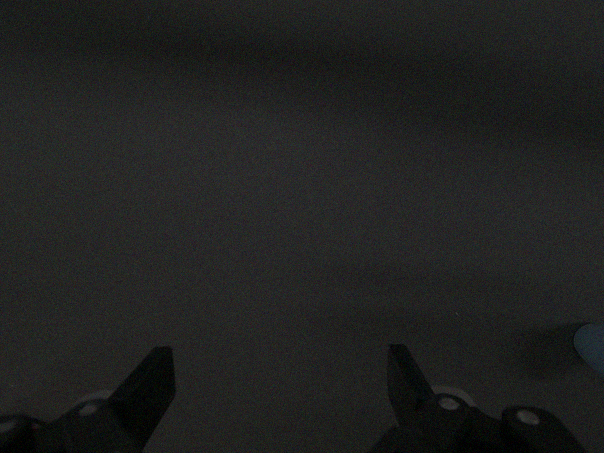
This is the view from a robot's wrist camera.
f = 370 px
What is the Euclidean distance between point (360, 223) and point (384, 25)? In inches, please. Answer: Approximately 11.0 inches.
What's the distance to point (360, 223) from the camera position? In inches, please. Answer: Approximately 21.2 inches.
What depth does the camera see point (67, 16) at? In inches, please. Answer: Approximately 20.9 inches.
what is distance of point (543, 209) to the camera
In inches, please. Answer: Approximately 20.6 inches.
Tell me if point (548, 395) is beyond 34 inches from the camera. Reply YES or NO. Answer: NO.
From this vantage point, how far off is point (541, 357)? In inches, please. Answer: Approximately 21.5 inches.
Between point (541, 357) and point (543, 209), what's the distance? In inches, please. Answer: Approximately 8.8 inches.
